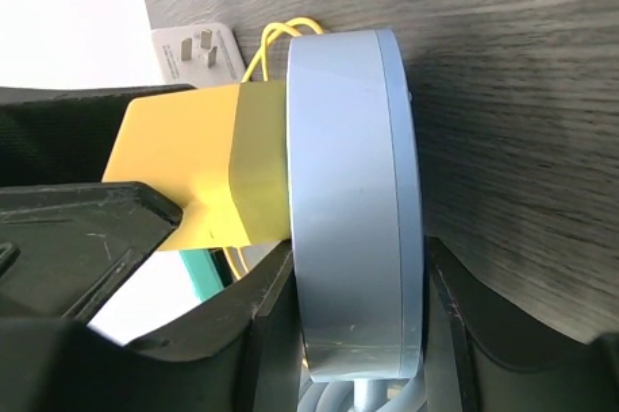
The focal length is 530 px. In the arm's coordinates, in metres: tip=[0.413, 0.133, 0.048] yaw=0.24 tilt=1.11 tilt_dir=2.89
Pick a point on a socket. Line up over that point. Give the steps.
Socket: pixel (353, 207)
Going straight down, the gripper lands at: (460, 215)
Offset right in the picture ≈ 0.024 m (measured in the arm's xy plane; from this camera angle, the point appears left of the landing spot)
Offset up in the picture ≈ 0.027 m
Picture right, in the arm's axes = (cos(yaw), sin(yaw)) = (cos(0.24), sin(0.24)) = (0.971, 0.238)
Picture up, in the arm's axes = (-sin(yaw), cos(yaw)) = (-0.238, 0.971)
Move = offset right · picture right + offset up · picture up = 0.024 · (0.971, 0.238) + 0.027 · (-0.238, 0.971) = (0.017, 0.032) m
Goal = tip + move = (0.413, 0.133) + (0.017, 0.032) = (0.430, 0.165) m
Distance to move = √(0.017² + 0.032²) = 0.036 m
Lined up before the move (within 0.02 m)? 0.036 ≥ 0.02, so no
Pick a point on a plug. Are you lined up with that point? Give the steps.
Plug: pixel (197, 56)
Going straight down, the gripper lands at: (460, 215)
Offset right in the picture ≈ -0.237 m
Offset up in the picture ≈ 0.009 m
Picture right, in the arm's axes = (cos(yaw), sin(yaw)) = (cos(0.24), sin(0.24)) = (0.971, 0.238)
Picture up, in the arm's axes = (-sin(yaw), cos(yaw)) = (-0.238, 0.971)
Move = offset right · picture right + offset up · picture up = -0.237 · (0.971, 0.238) + 0.009 · (-0.238, 0.971) = (-0.232, -0.048) m
Goal = tip + move = (0.413, 0.133) + (-0.232, -0.048) = (0.181, 0.085) m
Distance to move = √((-0.232)² + (-0.048)²) = 0.237 m
Lined up (within 0.02 m)? 0.237 ≥ 0.02, so no
